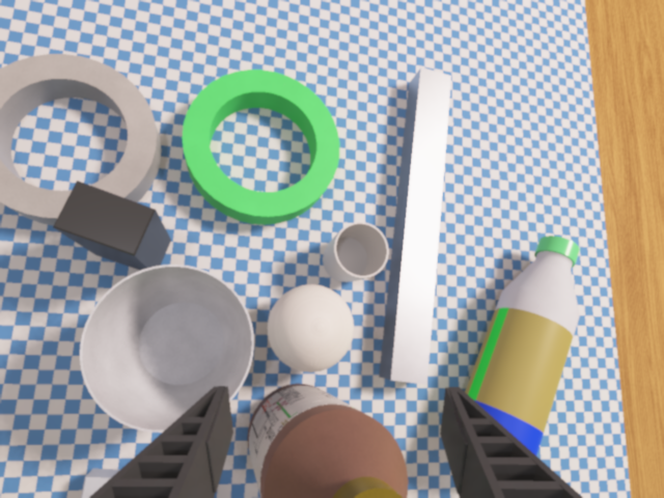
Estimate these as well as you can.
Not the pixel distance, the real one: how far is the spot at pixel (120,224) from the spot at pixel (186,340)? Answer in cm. 10
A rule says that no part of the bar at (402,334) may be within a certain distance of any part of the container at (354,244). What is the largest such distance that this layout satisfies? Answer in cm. 2
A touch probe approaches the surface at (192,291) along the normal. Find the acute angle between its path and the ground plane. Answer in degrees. 16
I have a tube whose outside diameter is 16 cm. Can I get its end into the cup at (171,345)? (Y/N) N
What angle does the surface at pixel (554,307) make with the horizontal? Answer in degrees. 14
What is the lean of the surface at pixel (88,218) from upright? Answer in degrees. 90
